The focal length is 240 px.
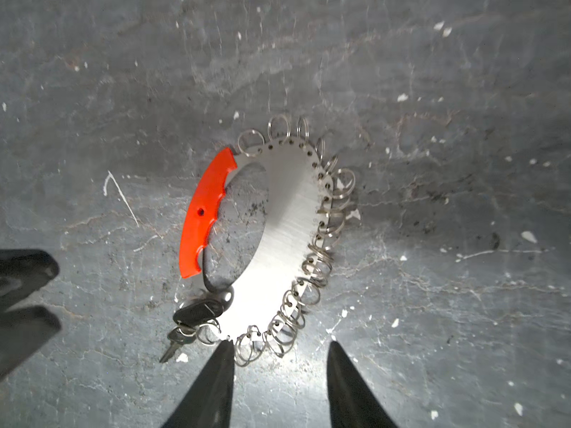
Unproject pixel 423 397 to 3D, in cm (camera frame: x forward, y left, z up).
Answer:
(17.4, -9.9, -12.3)

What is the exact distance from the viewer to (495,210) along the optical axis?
169 millimetres

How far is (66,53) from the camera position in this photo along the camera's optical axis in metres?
0.28

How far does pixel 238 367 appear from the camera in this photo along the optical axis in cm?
20.9

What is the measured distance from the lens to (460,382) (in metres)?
0.17

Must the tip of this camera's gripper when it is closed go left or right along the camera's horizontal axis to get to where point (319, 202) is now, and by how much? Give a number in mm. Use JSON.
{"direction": "right", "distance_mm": 29}

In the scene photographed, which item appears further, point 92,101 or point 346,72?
point 92,101

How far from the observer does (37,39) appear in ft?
0.97

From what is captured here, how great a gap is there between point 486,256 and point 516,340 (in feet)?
0.17

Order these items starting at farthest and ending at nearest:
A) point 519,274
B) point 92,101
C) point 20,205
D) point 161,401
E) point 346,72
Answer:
point 20,205 → point 92,101 → point 161,401 → point 346,72 → point 519,274

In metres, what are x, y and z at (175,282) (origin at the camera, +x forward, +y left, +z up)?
(0.228, 0.106, -0.061)

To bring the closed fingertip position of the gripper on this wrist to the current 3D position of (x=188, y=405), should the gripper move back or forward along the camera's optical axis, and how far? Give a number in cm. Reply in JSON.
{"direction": "back", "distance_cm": 3.2}

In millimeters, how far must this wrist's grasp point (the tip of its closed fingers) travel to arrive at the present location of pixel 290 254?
109

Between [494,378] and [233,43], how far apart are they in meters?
0.32

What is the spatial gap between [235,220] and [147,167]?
111 millimetres

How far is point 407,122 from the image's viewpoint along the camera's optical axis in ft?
0.61

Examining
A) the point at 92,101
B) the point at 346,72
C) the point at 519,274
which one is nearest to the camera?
the point at 519,274

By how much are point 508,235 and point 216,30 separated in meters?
0.29

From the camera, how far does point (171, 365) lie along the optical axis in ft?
0.74

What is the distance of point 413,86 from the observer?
185 mm

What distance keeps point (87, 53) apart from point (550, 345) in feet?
1.59

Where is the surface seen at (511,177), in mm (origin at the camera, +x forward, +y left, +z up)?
(167, -155, 23)

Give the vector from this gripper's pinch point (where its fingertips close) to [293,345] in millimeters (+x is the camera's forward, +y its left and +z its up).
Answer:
(103, -7, -50)

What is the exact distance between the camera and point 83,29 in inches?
10.84

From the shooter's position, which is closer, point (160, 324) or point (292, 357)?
point (292, 357)

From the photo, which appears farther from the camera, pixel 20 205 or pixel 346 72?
pixel 20 205

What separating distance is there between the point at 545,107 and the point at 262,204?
20.9 cm
